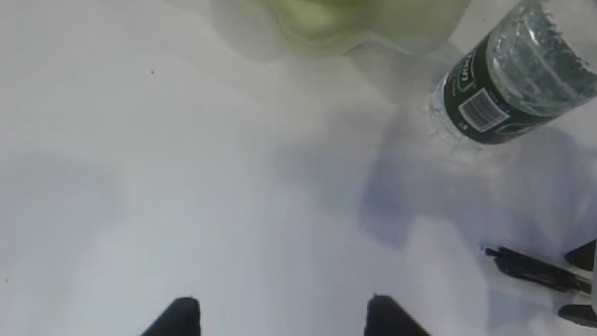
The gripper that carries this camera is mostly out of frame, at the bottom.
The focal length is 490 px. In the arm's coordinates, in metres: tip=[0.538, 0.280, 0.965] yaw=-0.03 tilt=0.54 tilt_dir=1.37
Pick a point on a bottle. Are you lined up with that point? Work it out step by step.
Bottle: pixel (530, 72)
Where the gripper would land: (246, 301)
Offset right in the image ≈ 0.129 m
Offset up in the image ≈ 0.113 m
Image right, in the arm's axes = (cos(yaw), sin(yaw)) = (cos(-0.03), sin(-0.03)) = (1.000, -0.030)
Image up, in the arm's axes = (-sin(yaw), cos(yaw)) = (0.030, 1.000)
Move = offset right * image right + offset up * image up = 0.129 * (1.000, -0.030) + 0.113 * (0.030, 1.000) = (0.132, 0.109) m
Goal = tip + move = (0.538, 0.280) + (0.132, 0.109) = (0.670, 0.389) m
Length of the move = sqrt(0.132^2 + 0.109^2) = 0.171 m
Lined up (within 0.02 m)? 0.171 >= 0.02, so no
